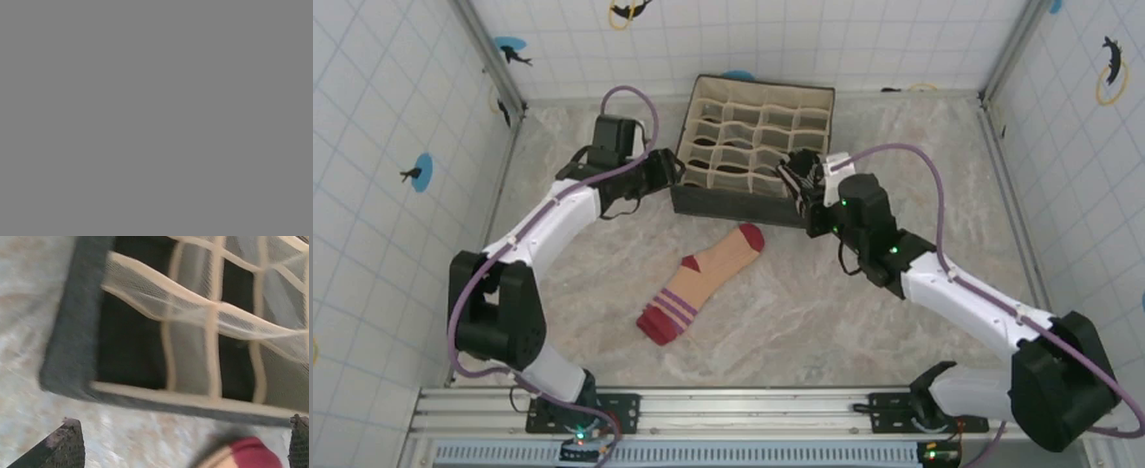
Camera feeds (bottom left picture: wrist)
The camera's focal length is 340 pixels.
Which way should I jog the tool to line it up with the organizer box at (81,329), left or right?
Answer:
For alignment with the organizer box at (81,329), the direction of travel is left.
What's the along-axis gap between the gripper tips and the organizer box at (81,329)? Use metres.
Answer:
Along the tool axis, the organizer box at (81,329) sits beyond the tool tip by 0.060 metres.
